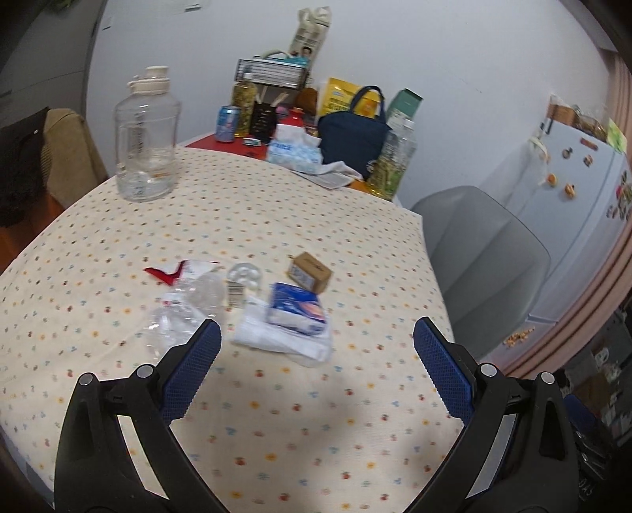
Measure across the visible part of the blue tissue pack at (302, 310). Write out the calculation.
Actual size ≈ 5.6 cm
Opposite edges: (270, 300), (326, 318)
Apparent size = √((326 - 270)² + (318 - 300)²) = 59 px
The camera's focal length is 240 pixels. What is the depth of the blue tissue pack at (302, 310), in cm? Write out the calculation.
Distance = focal length × actual size / apparent size = 240 × 5.6 / 59 = 22.8 cm
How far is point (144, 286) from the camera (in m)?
0.226
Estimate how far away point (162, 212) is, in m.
0.330
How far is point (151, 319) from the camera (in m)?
0.201
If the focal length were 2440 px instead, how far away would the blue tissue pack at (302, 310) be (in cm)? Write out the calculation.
Distance = focal length × actual size / apparent size = 2440 × 5.6 / 59 = 231.6 cm
